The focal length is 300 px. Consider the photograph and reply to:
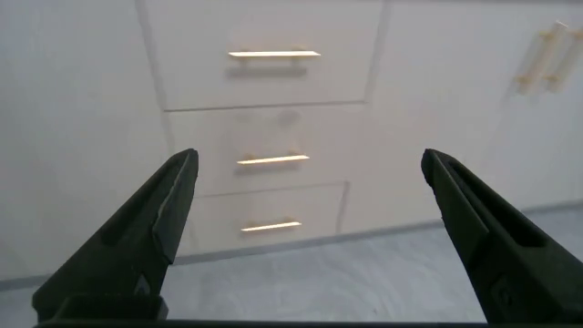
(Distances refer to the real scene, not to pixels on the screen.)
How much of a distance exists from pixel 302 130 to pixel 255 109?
0.112 meters

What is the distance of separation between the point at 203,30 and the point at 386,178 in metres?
0.551

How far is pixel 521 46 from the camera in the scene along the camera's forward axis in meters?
0.613

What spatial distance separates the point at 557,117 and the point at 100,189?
1.124m

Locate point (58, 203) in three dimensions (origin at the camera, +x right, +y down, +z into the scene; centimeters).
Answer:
(-47.2, 8.2, 59.9)

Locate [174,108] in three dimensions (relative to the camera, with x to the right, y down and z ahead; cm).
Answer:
(-20.8, -9.8, 53.2)

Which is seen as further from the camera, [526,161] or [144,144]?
[526,161]

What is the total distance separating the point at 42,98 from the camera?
18.63 inches

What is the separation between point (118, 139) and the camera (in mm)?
545

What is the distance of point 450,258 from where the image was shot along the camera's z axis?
0.964 meters

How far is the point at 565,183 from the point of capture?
1009 millimetres

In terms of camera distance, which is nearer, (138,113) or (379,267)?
(138,113)

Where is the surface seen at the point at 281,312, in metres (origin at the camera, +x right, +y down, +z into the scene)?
(-0.025, 0.394, 0.784)

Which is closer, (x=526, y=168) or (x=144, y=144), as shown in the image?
(x=144, y=144)

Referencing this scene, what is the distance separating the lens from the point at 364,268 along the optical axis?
0.907m

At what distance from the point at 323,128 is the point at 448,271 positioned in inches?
26.05

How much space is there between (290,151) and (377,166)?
0.235 m

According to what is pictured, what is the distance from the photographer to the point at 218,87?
1.724 ft

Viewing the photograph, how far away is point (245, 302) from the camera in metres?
0.796

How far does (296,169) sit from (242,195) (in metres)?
0.140

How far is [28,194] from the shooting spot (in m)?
0.573
